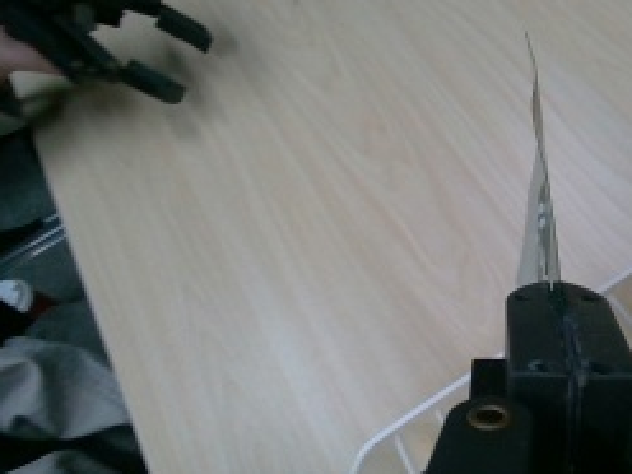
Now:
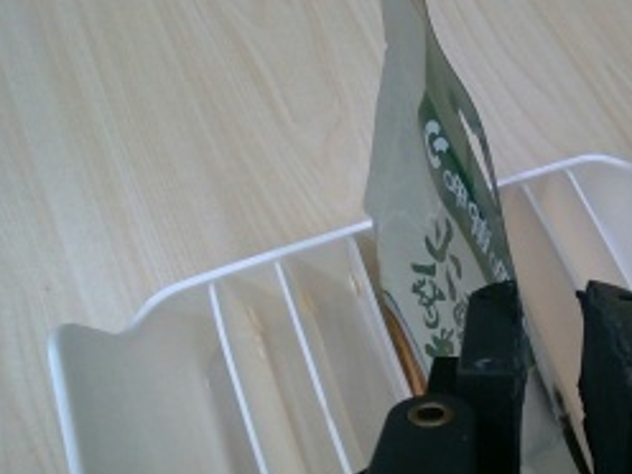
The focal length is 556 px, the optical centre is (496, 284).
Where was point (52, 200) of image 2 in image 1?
[283, 367]
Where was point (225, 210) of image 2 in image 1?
[398, 350]
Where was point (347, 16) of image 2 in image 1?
[456, 161]
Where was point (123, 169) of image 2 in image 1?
[323, 333]
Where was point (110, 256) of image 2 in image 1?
[328, 402]
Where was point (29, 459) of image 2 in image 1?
out of view
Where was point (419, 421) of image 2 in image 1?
on the gripper
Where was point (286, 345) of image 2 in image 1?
hidden
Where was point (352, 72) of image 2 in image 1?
[469, 210]
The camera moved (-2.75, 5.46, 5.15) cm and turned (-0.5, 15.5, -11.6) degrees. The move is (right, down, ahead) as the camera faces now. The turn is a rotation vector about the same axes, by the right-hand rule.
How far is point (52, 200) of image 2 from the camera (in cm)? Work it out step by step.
In image 1: (283, 367)
Lens distortion: small
With the camera's turn undone = (283, 367) rotated by (0.5, -15.5, 11.6) degrees = (72, 307)
Shift in y = 307 - 200 = 107 px
Pixels from centre = 307 - 284 = 23 px
Depth = (focal length · move down - pixels from centre · move ahead) / shift = (556 · 5.46 - 23 · 5.15) / 107 = (3035.76 - 118.45) / 107 = 2917.31 / 107 = 27.3 cm
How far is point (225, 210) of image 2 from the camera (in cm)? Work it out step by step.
In image 1: (398, 350)
Lens distortion: small
With the camera's turn undone = (398, 350) rotated by (0.5, -15.5, 11.6) degrees = (220, 312)
Shift in y = 312 - 210 = 102 px
Pixels from centre = 312 - 284 = 28 px
Depth = (focal length · move down - pixels from centre · move ahead) / shift = (556 · 5.46 - 28 · 5.15) / 102 = (3035.76 - 144.2) / 102 = 2891.56 / 102 = 28.3 cm
